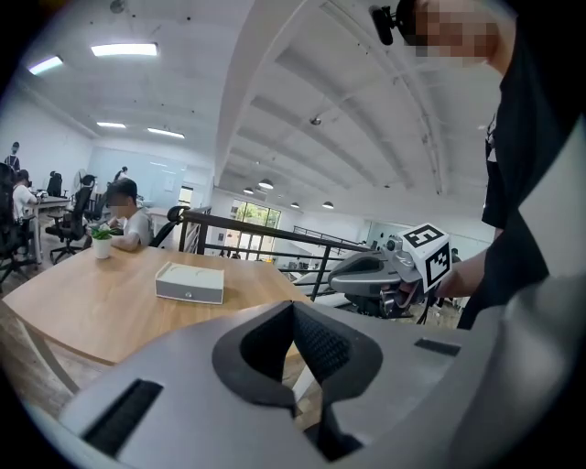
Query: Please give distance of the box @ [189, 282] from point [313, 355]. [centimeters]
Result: 52.4 cm
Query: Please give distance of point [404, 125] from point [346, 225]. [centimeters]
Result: 529.5 cm
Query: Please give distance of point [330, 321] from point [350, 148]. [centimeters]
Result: 507.3 cm
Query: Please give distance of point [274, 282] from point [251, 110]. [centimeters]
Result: 432.7 cm
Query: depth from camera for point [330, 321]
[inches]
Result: 2.9 in
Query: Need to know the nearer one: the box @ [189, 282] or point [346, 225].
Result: the box @ [189, 282]
